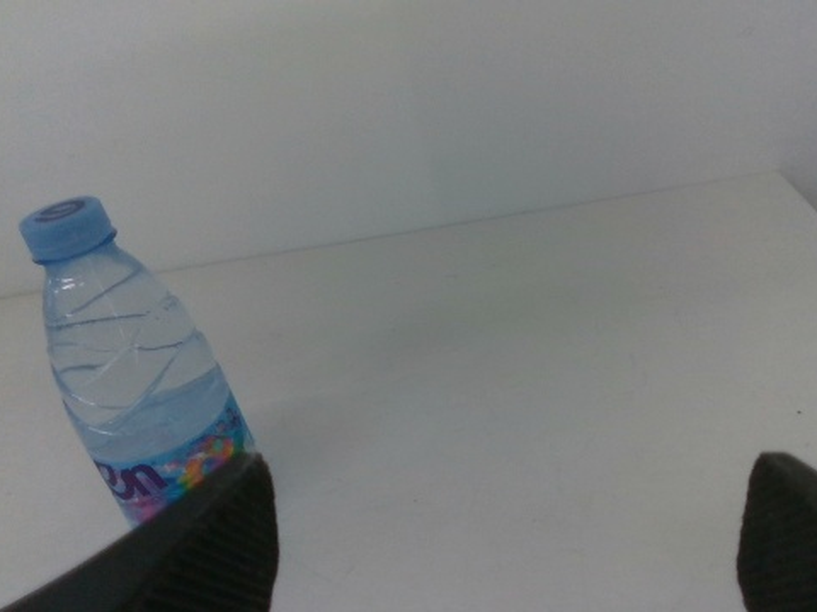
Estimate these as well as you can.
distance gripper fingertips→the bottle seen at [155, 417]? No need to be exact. 10 in.
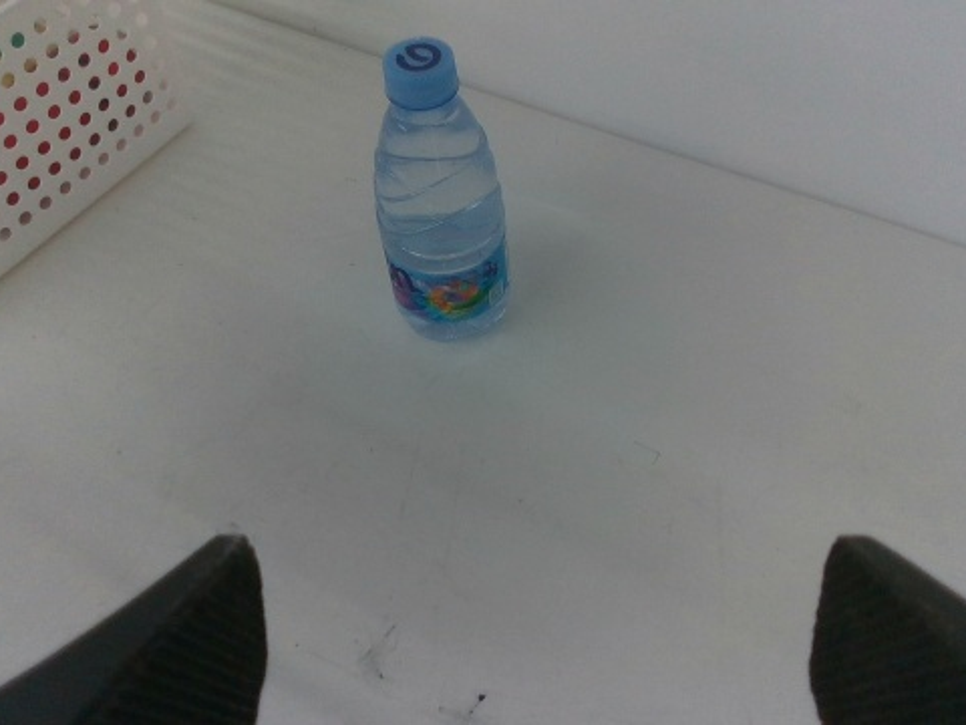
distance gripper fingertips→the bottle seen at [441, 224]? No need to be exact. 13 in.
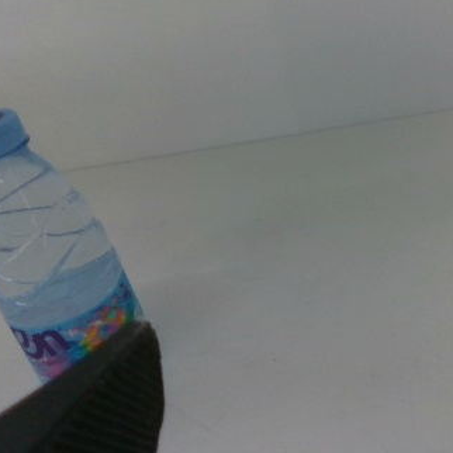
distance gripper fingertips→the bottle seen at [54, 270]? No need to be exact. 10 in.
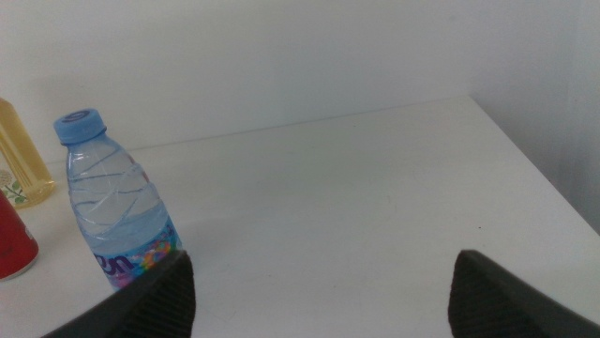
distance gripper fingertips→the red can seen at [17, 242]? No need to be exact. 17 in.
